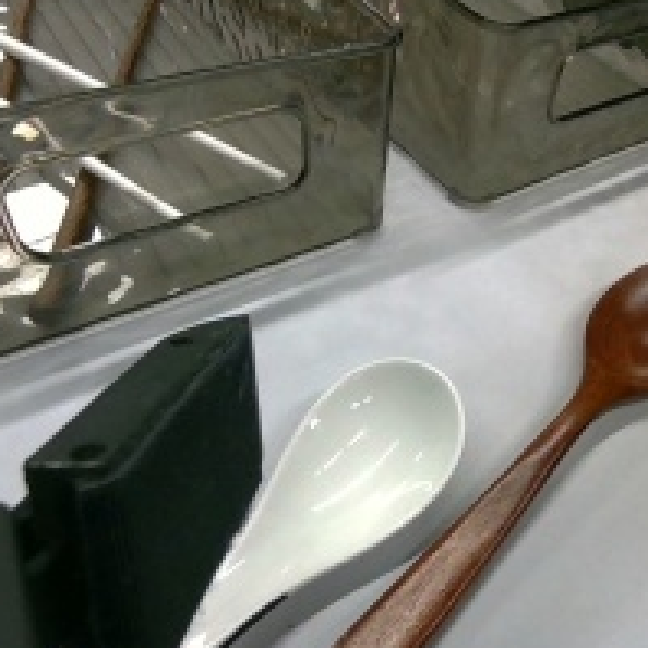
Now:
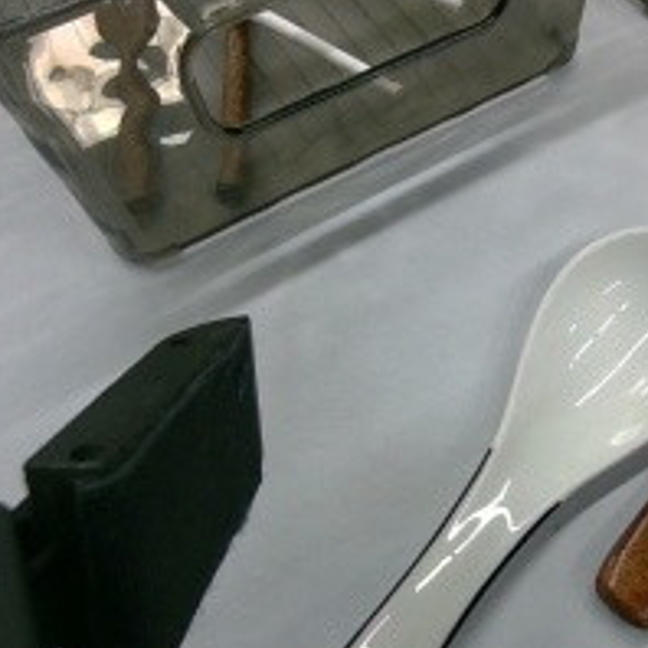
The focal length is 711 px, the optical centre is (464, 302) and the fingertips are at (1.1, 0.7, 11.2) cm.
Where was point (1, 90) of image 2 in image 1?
out of view
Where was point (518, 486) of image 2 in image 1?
[249, 583]
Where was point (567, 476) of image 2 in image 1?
[295, 573]
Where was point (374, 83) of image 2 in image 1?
[186, 229]
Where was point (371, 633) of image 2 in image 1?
out of view
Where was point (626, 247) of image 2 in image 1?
[382, 373]
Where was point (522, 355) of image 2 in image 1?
[279, 463]
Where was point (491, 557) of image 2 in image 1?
out of view
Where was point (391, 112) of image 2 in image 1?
[207, 258]
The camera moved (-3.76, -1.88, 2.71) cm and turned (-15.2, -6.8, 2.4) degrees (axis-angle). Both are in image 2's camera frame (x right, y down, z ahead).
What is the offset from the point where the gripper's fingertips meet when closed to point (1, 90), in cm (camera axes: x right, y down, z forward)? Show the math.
Match in image 1: out of view, so can't triangulate
Depth ~ 13.2 cm
Right of the camera = (x - centre x) * depth / focal length = (1 - 464) * 13.2 / 711 = -8.6 cm
Down from the camera = (y - centre y) * depth / focal length = (90 - 302) * 13.2 / 711 = -3.9 cm
From the fingertips = (right, down, depth) - fingertips = (-8.6, -3.9, 13.2) - (1.1, 0.7, 11.2) = (-9.7, -4.6, 2.0) cm
Between the fingers? no
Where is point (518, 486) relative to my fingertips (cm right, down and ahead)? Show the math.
Match in image 1: (249, 583)
Lens distortion: small
Corrected for the turn = (249, 583) rotated by (15.2, 6.8, -2.4) degrees = (356, 383)
Parallax in x = 356 - 518 = -162 px
Pixels from centre = 356 - 464 = -108 px
Depth = (focal length * move right - pixels from centre * move ahead) / parallax = (711 * (-3.76) - (-108) * 2.71) / (-162) = (-2673.36 - (-292.68)) / (-162) = -2380.68 / (-162) = 14.7 cm
Right of the camera = (x - centre x) * depth / focal length = (518 - 464) * 14.7 / 711 = 1.1 cm
Down from the camera = (y - centre y) * depth / focal length = (486 - 302) * 14.7 / 711 = 3.8 cm
From the fingertips = (right, down, depth) - fingertips = (1.1, 3.8, 14.7) - (1.1, 0.7, 11.2) = (0.0, 3.1, 3.5) cm
Between the fingers? no
